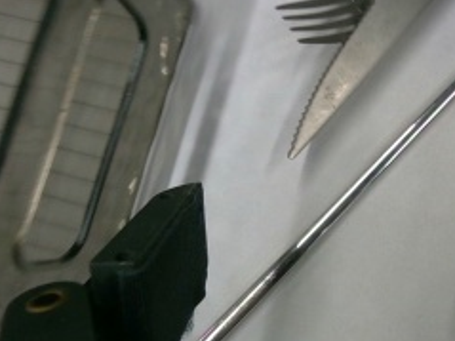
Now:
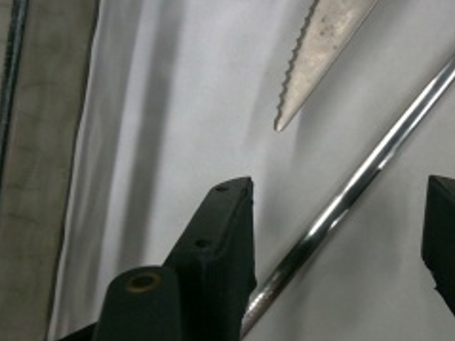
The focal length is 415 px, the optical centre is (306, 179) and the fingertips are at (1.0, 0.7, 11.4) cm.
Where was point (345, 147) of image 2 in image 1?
[337, 177]
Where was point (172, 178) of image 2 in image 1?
[211, 189]
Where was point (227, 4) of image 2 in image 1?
[264, 73]
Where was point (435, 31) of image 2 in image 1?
[407, 101]
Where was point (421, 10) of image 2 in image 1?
[398, 86]
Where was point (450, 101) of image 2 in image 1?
[415, 150]
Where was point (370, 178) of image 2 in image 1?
[353, 200]
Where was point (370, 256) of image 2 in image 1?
[350, 257]
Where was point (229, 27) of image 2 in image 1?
[263, 88]
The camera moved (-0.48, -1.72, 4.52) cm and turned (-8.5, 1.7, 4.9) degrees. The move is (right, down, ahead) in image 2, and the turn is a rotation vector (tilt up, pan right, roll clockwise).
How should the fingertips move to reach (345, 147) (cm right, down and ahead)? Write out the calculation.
Same point in image 1: (337, 177)
Lens distortion: small
Without the rotation = (337, 177) rotated by (8.5, -1.7, -4.9) degrees = (322, 113)
Shift in y = 113 − 147 = -34 px
Pixels from centre = 113 − 179 = -66 px
Depth = (focal length × move down − pixels from centre × move ahead) ÷ shift = (415 × (-1.72) − (-66) × 4.52) ÷ (-34) = (-713.8 − (-298.32)) ÷ (-34) = -415.48 ÷ (-34) = 12.2 cm
Right of the camera = (x − centre x) × depth ÷ focal length = (345 − 306) × 12.2 ÷ 415 = 1.1 cm
Down from the camera = (y − centre y) × depth ÷ focal length = (147 − 179) × 12.2 ÷ 415 = -0.9 cm
From the fingertips = (right, down, depth) − fingertips = (1.1, -0.9, 12.2) − (1.0, 0.7, 11.4) = (0.1, -1.6, 0.8) cm
If I closed now, would that point be between the fingertips? maybe
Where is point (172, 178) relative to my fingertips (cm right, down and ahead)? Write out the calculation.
Same point in image 1: (211, 189)
Lens distortion: small
Without the rotation = (211, 189) rotated by (8.5, -1.7, -4.9) degrees = (196, 136)
Shift in y = 136 − 178 = -42 px
Pixels from centre = 136 − 179 = -43 px
Depth = (focal length × move down − pixels from centre × move ahead) ÷ shift = (415 × (-1.72) − (-43) × 4.52) ÷ (-42) = (-713.8 − (-194.36)) ÷ (-42) = -519.44 ÷ (-42) = 12.4 cm
Right of the camera = (x − centre x) × depth ÷ focal length = (172 − 306) × 12.4 ÷ 415 = -4.0 cm
Down from the camera = (y − centre y) × depth ÷ focal length = (178 − 179) × 12.4 ÷ 415 = 0.0 cm
From the fingertips = (right, down, depth) − fingertips = (-4.0, 0.0, 12.4) − (1.0, 0.7, 11.4) = (-5.0, -0.7, 1.0) cm
If I closed now, would that point be between the fingertips? maybe
